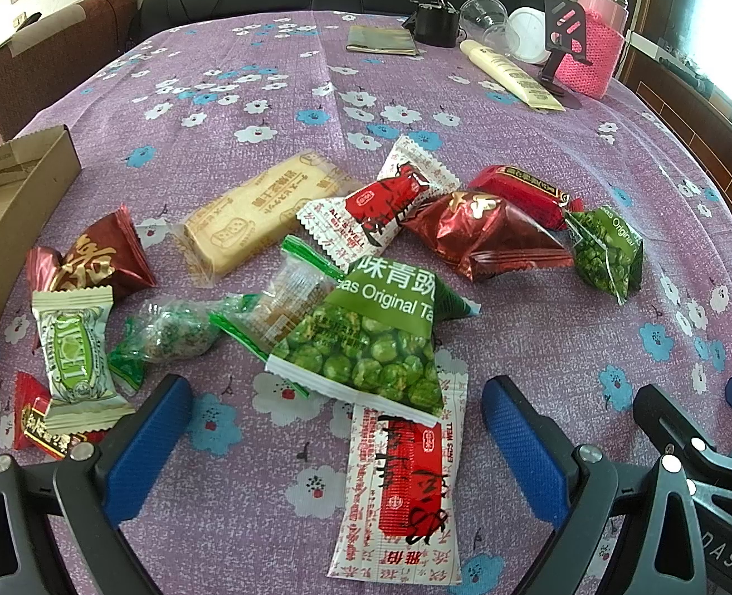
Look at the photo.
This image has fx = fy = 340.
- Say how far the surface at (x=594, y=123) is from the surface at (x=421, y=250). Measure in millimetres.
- 289 mm
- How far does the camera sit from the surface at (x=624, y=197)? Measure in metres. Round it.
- 0.19 m
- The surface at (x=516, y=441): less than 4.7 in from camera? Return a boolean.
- true
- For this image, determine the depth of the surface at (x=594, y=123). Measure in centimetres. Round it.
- 26 cm
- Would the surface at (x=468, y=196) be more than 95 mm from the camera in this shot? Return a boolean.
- true
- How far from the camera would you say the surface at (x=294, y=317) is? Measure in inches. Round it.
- 4 in
